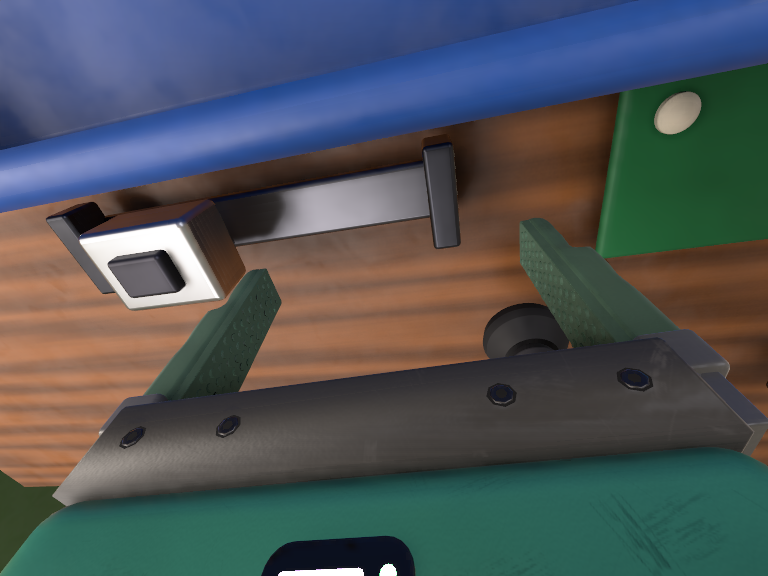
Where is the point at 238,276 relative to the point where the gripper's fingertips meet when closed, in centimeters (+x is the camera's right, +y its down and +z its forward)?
(-10.0, 0.3, 7.6)

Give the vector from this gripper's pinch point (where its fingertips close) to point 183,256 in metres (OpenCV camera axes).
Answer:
(-0.118, -0.008, 0.043)

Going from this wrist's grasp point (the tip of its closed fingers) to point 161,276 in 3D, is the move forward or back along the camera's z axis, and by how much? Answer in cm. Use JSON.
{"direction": "forward", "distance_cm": 4.2}

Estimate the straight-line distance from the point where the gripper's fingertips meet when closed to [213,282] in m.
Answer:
0.12

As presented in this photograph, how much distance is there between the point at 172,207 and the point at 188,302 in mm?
59

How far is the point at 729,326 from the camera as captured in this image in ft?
0.97

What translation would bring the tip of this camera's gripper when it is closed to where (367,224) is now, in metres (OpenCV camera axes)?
(-0.015, -0.035, 0.093)

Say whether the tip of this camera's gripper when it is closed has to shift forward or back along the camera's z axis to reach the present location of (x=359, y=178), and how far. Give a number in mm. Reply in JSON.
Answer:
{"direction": "forward", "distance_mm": 75}

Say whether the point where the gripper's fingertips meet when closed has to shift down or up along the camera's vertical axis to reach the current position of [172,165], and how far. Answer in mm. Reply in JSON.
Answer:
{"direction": "up", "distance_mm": 20}

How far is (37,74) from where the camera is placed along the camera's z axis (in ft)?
0.71

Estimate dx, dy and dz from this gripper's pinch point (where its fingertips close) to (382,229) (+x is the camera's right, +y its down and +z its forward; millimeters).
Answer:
(-4, -36, 120)

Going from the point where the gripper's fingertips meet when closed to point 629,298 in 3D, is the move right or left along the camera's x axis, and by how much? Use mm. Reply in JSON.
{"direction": "right", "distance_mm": 60}

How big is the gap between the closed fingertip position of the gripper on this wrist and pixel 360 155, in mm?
124

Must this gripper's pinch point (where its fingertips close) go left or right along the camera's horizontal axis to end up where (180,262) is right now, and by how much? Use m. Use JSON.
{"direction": "left", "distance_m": 0.121}

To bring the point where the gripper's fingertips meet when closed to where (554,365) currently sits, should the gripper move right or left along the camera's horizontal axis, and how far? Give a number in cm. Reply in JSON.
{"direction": "right", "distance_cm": 2.7}

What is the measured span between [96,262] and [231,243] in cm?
7.5

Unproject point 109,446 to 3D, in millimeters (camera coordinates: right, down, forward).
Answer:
(-54, 31, 67)

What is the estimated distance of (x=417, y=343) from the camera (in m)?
0.34

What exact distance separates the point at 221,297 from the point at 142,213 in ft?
0.23

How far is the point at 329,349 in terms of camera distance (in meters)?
0.35
